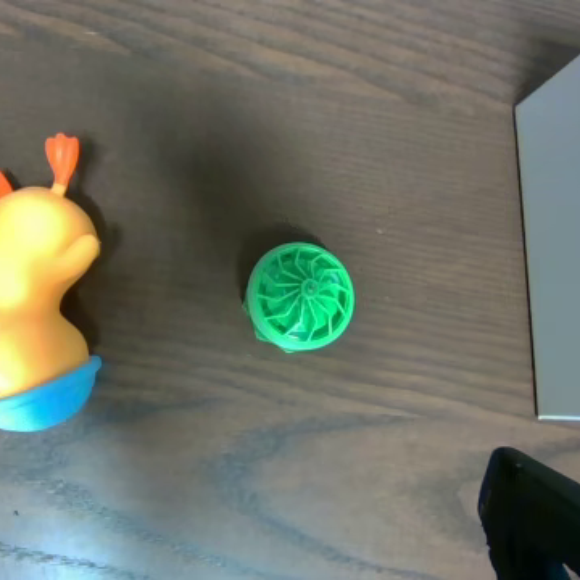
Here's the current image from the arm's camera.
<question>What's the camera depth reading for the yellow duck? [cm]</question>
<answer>21.6 centimetres</answer>
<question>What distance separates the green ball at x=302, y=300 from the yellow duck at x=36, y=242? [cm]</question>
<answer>11.9 centimetres</answer>
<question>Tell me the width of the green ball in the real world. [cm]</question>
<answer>5.2 centimetres</answer>
